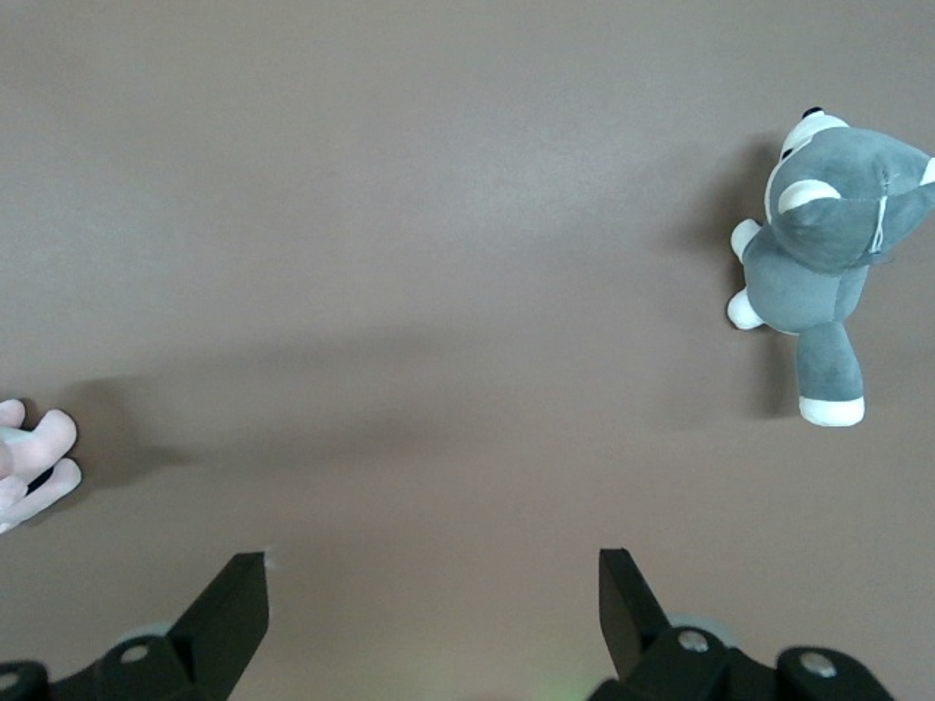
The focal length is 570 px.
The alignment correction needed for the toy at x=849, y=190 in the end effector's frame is 0.300 meters right and 0.151 meters up.
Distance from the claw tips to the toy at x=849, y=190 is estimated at 0.435 meters.
